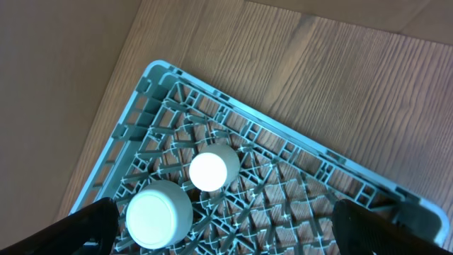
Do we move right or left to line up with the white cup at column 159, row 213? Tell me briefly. Easy: left.
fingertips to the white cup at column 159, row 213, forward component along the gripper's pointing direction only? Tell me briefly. 21.3 centimeters ahead.
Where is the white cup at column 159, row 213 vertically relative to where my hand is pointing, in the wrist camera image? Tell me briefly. Shift 21.8 centimeters down to line up.
